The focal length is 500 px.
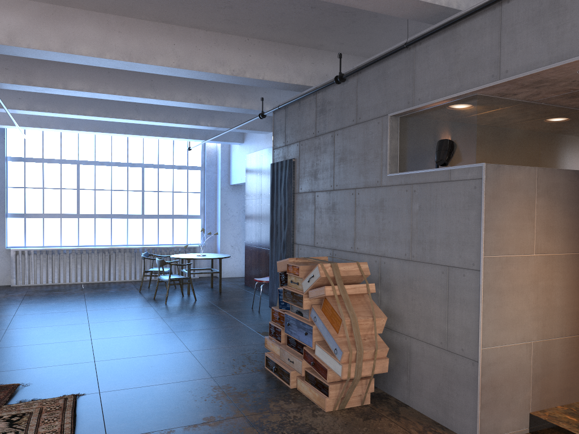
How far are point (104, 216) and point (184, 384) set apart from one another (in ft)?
28.5

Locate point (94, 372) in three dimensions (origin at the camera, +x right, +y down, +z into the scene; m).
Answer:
(-2.34, 1.57, 5.42)

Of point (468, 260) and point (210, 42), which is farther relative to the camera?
point (210, 42)

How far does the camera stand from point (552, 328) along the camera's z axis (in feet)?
13.5

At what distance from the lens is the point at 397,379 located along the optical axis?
4739mm

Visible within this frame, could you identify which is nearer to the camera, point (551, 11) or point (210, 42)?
point (551, 11)

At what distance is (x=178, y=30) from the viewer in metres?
5.96

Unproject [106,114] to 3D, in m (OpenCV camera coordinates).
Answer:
(-3.75, -2.07, 9.17)

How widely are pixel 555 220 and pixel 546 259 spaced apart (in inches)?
13.2

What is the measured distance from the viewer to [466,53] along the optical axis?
3.91 metres

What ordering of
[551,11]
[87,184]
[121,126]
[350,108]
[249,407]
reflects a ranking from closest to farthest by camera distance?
1. [551,11]
2. [249,407]
3. [350,108]
4. [121,126]
5. [87,184]

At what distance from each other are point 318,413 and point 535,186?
2630mm

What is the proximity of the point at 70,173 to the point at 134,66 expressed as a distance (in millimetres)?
7391

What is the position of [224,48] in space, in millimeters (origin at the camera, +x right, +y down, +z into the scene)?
(-1069, -2222, 6208)

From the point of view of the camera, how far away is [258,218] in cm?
1129

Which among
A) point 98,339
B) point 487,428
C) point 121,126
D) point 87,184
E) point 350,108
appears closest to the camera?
point 487,428

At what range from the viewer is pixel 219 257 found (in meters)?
10.8

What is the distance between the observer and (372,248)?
202 inches

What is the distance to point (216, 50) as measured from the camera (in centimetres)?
616

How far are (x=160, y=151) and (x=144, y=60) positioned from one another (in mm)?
7617

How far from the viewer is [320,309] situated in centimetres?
469

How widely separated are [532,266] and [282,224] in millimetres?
3881

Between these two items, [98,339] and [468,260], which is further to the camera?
[98,339]
